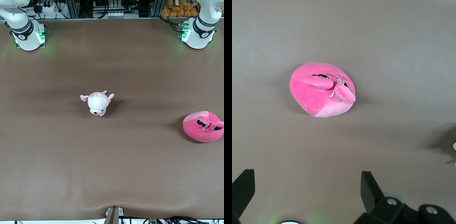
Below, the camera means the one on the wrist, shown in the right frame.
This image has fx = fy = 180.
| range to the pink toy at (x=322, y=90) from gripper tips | 0.292m |
